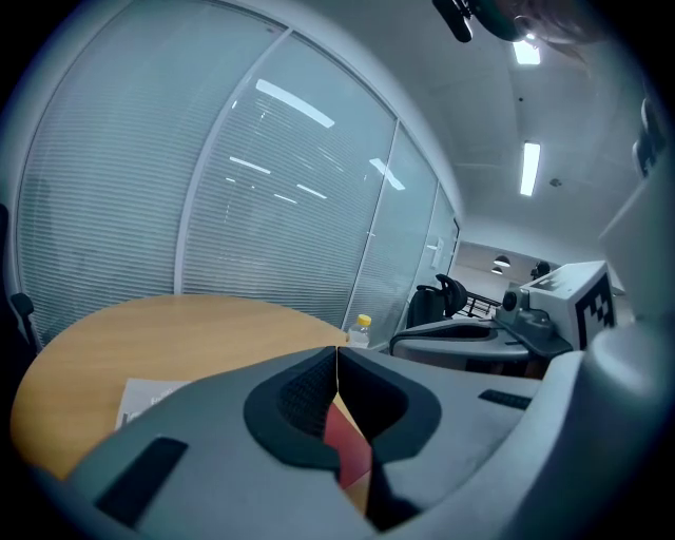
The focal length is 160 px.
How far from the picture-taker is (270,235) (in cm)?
76.2

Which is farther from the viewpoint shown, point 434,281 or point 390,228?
point 434,281

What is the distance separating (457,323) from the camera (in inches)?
4.84

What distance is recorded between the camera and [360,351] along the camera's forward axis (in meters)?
0.097

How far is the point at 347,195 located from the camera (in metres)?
0.987

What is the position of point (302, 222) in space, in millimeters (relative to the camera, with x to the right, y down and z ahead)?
(-194, -268, 849)

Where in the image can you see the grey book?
(149, 396)

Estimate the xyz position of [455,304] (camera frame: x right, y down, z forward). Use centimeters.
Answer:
(45.3, 13.1, 52.4)

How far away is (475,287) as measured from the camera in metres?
3.420

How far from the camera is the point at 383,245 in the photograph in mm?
1349

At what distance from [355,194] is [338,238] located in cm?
33.5

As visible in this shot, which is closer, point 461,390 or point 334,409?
point 461,390

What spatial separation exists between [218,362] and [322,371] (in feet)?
1.316

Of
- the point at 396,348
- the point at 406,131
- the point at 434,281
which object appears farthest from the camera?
the point at 434,281

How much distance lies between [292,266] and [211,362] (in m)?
0.638

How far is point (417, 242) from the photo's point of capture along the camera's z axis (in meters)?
1.755

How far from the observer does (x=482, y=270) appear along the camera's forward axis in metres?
3.314

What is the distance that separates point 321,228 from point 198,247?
0.647 metres
